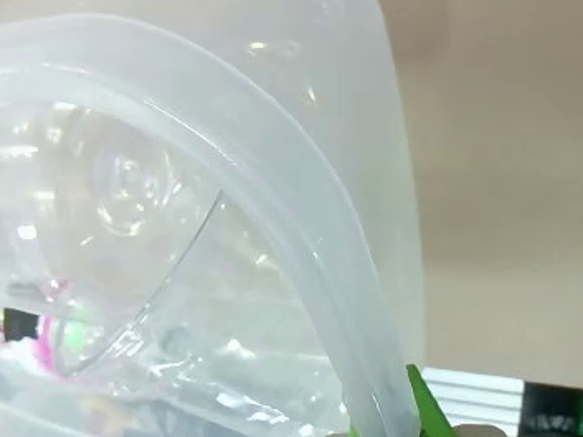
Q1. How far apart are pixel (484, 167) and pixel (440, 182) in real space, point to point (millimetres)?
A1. ~26mm

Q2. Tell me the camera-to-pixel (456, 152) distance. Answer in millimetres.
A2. ~296mm

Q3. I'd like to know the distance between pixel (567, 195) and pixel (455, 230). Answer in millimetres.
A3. ~67mm

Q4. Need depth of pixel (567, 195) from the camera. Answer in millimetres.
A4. ~285mm

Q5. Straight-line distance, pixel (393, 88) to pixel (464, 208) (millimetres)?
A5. ~79mm

